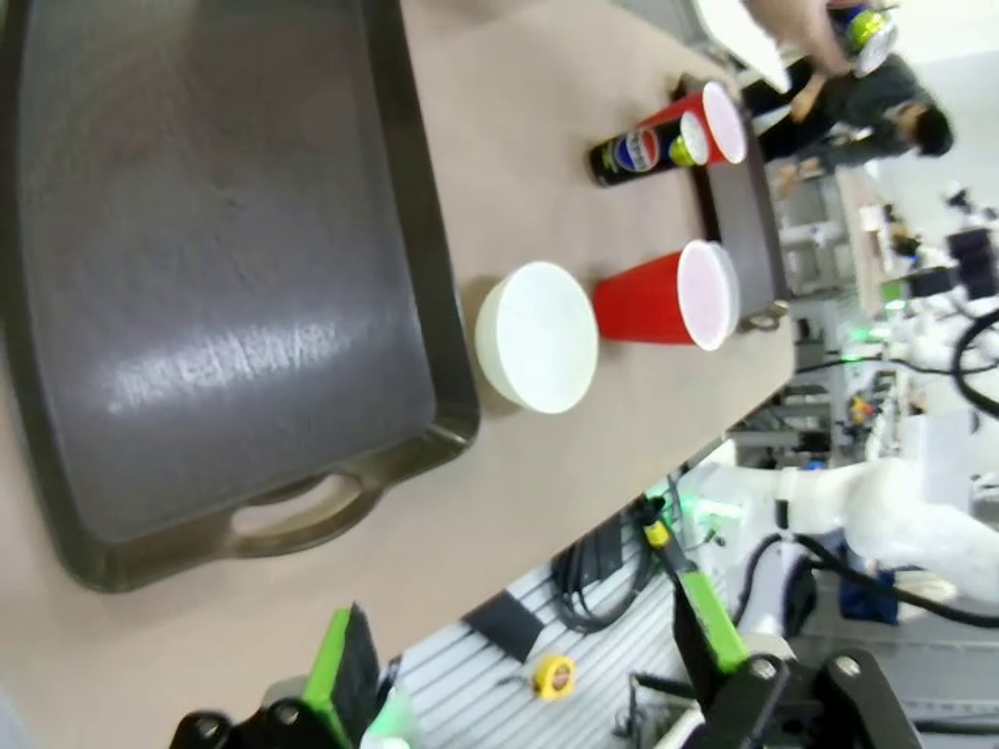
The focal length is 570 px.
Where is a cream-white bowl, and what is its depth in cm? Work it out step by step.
Location: (536, 328)
Edges: (536, 262), (536, 411)
Apparent size = 411 - 262 = 149 px
Real size ~ 10.9 cm
Distance = focal length * real size / apparent size = 570 * 10.9 / 149 = 41.7 cm
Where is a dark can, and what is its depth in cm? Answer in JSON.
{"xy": [643, 152], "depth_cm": 49.4}
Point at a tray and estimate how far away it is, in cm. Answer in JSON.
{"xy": [234, 331], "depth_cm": 29.7}
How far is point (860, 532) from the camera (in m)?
0.74
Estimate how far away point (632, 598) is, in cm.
82.3
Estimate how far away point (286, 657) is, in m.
0.30
